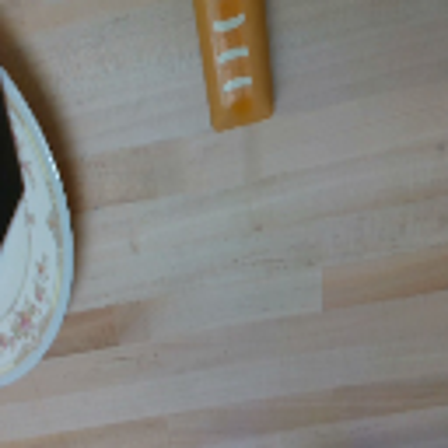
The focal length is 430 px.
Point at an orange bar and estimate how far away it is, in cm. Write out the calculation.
Position in the image: (236, 61)
Edges: (204, 65), (267, 58)
Apparent size = sqrt((267 - 204)**2 + (65 - 58)**2) = 63 px
True size ~ 3.6 cm
Distance from the camera = focal length * true size / apparent size = 430 * 3.6 / 63 = 24.6 cm
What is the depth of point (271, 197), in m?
0.286
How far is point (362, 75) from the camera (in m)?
0.259
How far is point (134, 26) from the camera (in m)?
0.252
